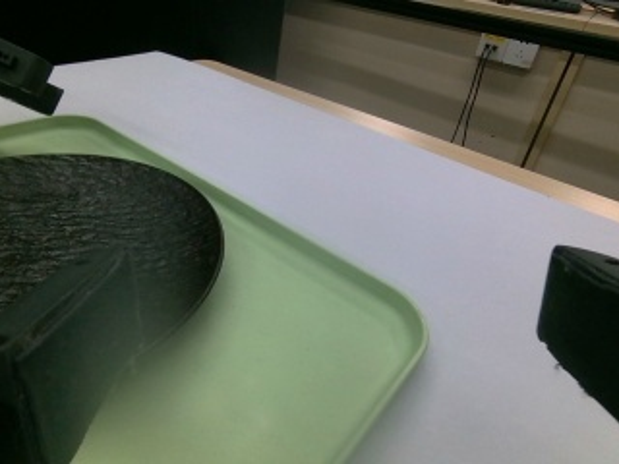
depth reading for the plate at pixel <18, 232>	24.8 centimeters
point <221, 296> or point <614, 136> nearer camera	point <221, 296>
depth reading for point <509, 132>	141.3 centimeters
